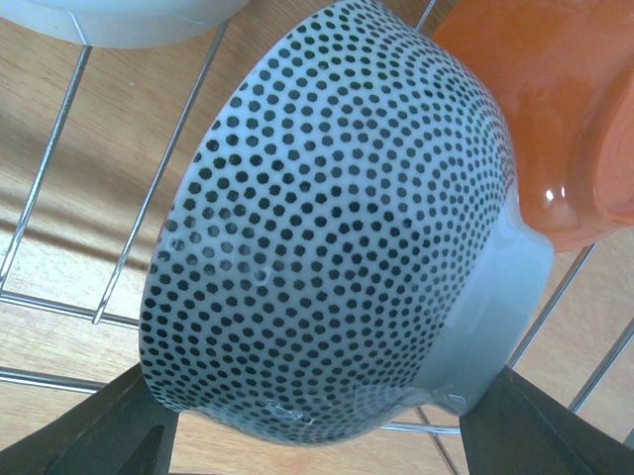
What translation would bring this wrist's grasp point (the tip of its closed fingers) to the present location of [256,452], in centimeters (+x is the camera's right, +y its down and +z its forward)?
(-3.4, 9.2, 12.7)

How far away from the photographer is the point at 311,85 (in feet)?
0.206

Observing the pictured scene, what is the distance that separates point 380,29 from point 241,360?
0.067 meters

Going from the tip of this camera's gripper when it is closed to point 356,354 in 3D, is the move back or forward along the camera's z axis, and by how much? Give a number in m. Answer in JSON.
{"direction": "back", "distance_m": 0.025}

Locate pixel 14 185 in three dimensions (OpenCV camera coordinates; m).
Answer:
(-0.104, -0.017, 0.133)

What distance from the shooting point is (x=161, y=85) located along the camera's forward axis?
0.139 m

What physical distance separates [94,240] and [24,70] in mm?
61

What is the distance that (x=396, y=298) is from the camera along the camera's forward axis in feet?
0.223

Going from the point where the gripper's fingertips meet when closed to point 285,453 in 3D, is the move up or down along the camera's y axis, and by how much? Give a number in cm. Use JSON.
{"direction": "down", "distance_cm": 9.8}

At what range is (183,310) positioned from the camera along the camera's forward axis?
0.212 feet

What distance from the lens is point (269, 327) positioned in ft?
0.216

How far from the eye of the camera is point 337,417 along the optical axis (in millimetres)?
78

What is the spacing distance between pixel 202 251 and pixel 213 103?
0.339 feet

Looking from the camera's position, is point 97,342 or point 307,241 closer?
point 307,241

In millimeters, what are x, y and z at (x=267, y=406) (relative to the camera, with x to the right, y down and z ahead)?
(-9, 33, 74)

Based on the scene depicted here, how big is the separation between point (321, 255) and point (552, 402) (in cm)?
4.6

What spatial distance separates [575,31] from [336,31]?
0.309 ft

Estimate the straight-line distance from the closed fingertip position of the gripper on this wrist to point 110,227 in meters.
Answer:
0.103

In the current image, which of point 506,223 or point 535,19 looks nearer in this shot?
point 506,223

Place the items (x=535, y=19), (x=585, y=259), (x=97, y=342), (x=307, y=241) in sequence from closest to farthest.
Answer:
1. (x=307, y=241)
2. (x=535, y=19)
3. (x=97, y=342)
4. (x=585, y=259)

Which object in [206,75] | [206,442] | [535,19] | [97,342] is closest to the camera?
[535,19]

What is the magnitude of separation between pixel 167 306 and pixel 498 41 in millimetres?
125

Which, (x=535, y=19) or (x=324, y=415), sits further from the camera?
(x=535, y=19)

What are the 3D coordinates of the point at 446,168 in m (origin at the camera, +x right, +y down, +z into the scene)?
(0.023, -0.012, 0.069)

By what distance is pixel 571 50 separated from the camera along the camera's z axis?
11.4 cm

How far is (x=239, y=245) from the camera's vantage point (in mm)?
61

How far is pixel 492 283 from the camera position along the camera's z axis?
77 mm
